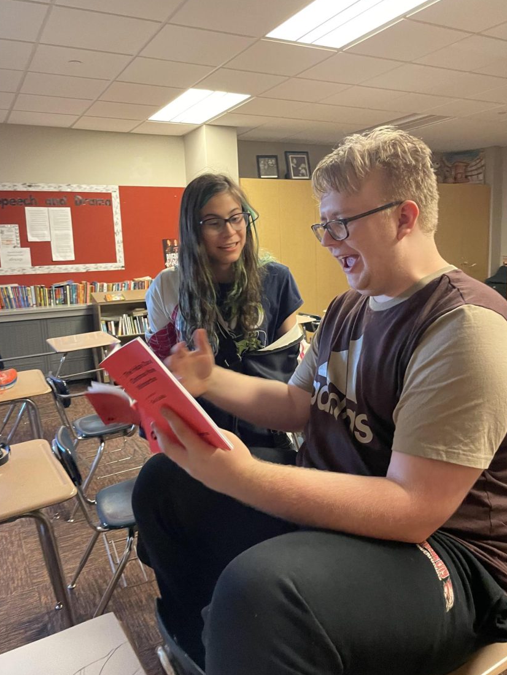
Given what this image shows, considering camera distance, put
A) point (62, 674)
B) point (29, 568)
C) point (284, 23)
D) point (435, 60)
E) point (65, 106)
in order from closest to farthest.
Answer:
point (62, 674) → point (29, 568) → point (284, 23) → point (435, 60) → point (65, 106)

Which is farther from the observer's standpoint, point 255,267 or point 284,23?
point 284,23

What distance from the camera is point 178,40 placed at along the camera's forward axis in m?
3.25

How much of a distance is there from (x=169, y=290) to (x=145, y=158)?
444 cm

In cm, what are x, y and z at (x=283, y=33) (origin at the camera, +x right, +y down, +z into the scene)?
(20, -201, 329)

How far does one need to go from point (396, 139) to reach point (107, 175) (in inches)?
208

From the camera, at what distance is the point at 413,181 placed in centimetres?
96

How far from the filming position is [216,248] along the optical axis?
5.85 feet

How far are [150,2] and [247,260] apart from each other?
1.89 meters

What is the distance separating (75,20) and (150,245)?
314 centimetres

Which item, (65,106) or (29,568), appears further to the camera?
(65,106)

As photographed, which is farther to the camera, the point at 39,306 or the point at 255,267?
the point at 39,306

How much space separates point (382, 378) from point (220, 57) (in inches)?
134

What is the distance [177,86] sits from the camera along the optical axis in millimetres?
4142

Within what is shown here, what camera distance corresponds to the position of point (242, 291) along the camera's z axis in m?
1.78

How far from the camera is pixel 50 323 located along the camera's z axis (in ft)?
17.3

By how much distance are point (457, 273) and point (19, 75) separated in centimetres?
397

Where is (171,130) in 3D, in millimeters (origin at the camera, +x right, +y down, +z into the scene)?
(-930, -2349, 5678)

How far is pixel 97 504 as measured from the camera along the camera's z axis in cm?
170

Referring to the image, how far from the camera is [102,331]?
531 cm

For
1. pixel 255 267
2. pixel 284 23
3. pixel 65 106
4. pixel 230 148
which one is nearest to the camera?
pixel 255 267

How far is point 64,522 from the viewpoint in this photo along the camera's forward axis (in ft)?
8.39

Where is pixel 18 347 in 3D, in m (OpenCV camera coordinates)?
(-2.42, 0.11, 5.15)
